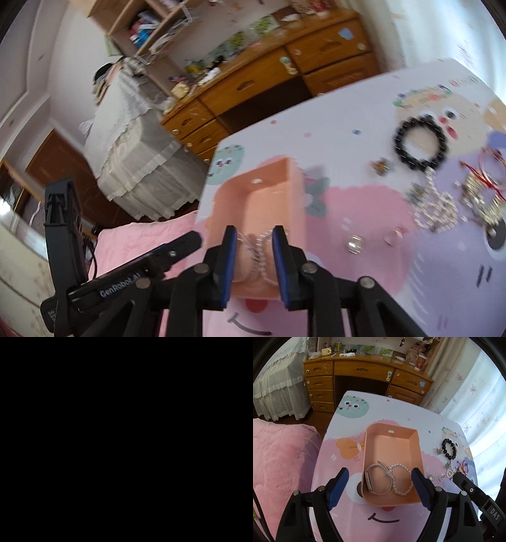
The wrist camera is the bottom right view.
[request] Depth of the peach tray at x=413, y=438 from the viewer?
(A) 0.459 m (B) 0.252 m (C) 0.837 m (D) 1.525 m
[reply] B
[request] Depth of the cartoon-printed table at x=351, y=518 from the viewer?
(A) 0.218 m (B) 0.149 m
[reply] B
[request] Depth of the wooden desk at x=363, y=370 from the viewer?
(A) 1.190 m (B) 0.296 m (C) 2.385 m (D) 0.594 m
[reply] D
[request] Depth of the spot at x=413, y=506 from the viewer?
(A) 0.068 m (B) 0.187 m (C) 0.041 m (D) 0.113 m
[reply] B
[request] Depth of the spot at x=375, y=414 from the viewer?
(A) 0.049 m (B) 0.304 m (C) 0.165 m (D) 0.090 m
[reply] B
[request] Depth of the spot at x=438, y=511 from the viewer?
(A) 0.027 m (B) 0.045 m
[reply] B
